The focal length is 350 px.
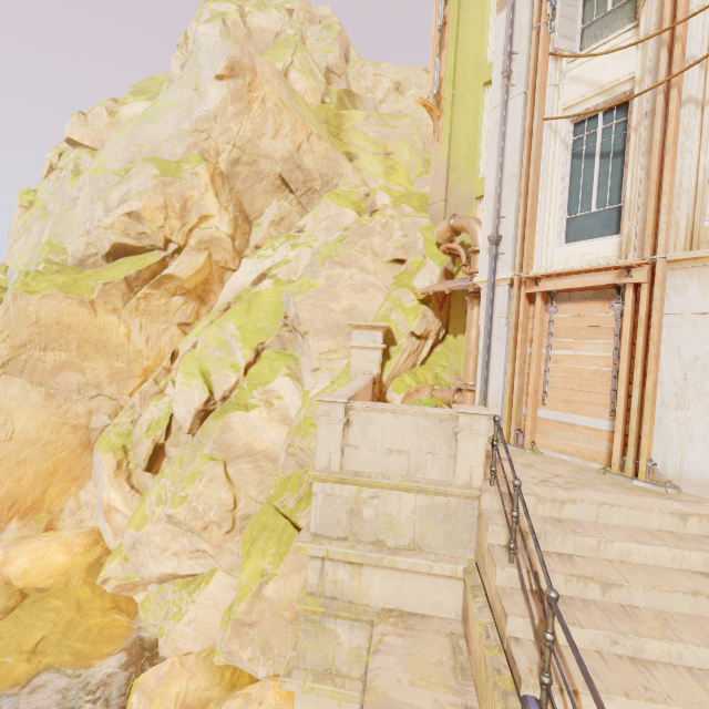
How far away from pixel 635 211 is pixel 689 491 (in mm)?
4628

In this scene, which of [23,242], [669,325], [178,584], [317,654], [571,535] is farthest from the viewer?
[23,242]

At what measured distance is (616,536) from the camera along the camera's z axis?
4309mm

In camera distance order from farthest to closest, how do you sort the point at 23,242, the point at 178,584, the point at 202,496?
the point at 23,242, the point at 178,584, the point at 202,496

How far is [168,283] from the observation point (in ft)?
49.3

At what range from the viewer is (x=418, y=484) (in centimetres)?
508

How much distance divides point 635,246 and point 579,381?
2.50 meters

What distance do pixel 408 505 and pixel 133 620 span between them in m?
14.7

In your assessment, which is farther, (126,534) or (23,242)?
(23,242)

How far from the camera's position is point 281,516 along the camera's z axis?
10.9m

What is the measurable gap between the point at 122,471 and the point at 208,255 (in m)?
9.75

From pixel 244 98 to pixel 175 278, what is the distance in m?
8.59

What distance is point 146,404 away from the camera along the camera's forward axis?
47.5 feet

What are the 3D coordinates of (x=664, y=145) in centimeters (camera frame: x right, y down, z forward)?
(507, -342, 581)

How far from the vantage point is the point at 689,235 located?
5.62 meters

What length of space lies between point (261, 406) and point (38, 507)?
461 inches

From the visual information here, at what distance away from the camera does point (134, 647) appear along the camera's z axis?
41.2ft

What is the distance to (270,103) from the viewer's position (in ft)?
53.3

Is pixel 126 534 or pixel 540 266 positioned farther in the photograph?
pixel 126 534

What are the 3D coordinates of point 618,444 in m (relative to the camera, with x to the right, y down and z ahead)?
(4.47, 1.53, 5.99)

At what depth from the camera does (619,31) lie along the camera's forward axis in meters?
6.61

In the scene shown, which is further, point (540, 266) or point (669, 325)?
point (540, 266)

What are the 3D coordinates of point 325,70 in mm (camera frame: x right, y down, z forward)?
(-2314, -22394, 27938)
